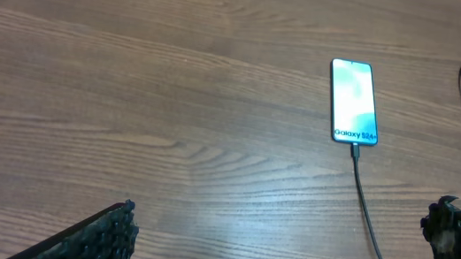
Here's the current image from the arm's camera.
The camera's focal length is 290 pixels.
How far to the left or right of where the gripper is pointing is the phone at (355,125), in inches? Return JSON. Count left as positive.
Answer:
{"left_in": -5.3}
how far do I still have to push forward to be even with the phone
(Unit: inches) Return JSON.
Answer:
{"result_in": 13.5}
